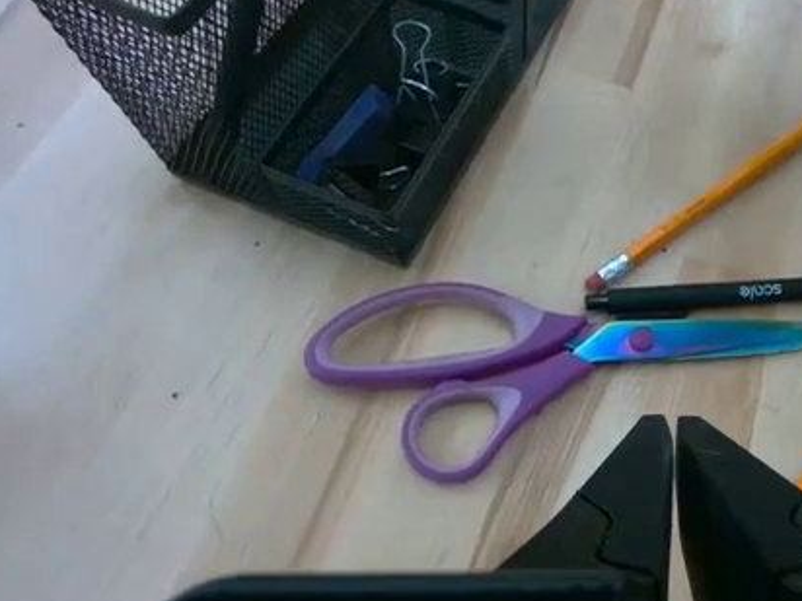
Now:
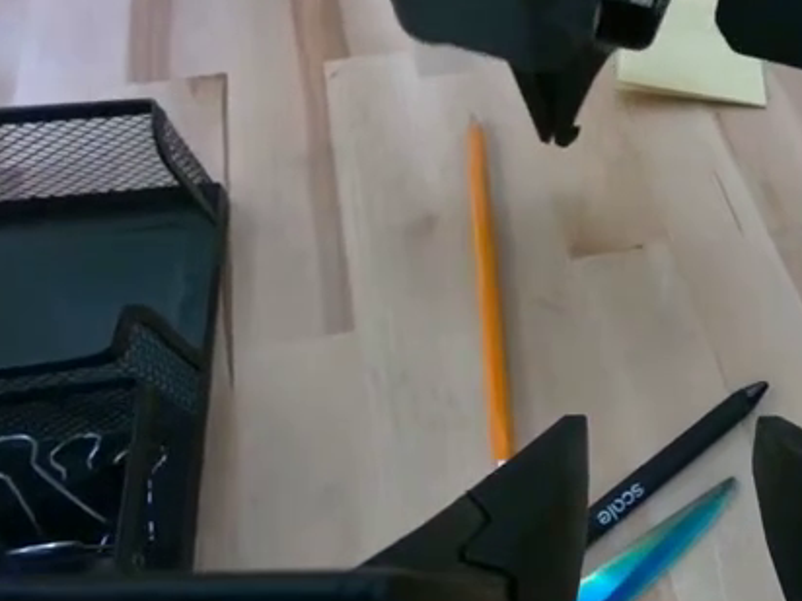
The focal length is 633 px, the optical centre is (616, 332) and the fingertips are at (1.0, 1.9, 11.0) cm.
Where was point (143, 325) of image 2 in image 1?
out of view
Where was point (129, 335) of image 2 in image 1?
out of view
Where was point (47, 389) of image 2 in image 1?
[454, 6]
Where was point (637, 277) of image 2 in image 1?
out of view
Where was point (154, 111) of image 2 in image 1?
out of view
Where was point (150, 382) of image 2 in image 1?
[507, 38]
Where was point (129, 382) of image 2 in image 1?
[500, 28]
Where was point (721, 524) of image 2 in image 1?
out of view
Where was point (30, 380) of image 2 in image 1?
out of view
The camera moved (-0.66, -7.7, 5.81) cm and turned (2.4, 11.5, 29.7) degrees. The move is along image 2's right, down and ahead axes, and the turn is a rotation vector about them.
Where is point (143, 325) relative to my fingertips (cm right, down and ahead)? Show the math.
Match in image 1: out of view, so can't triangulate
Depth by eye ≈ 18.7 cm
Right of the camera ≈ -14.2 cm
Down from the camera ≈ -0.2 cm
From the fingertips = (right, down, depth) - fingertips = (-14.2, -0.2, 18.7) - (1.0, 1.9, 11.0) = (-15.2, -2.1, 7.7) cm
Between the fingers? no
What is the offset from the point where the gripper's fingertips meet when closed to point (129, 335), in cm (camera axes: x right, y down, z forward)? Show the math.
Match in image 1: out of view, so can't triangulate
Depth by eye ≈ 17.9 cm
Right of the camera ≈ -14.0 cm
Down from the camera ≈ 0.1 cm
From the fingertips = (right, down, depth) - fingertips = (-14.0, 0.1, 17.9) - (1.0, 1.9, 11.0) = (-15.0, -1.8, 6.9) cm
Between the fingers? no
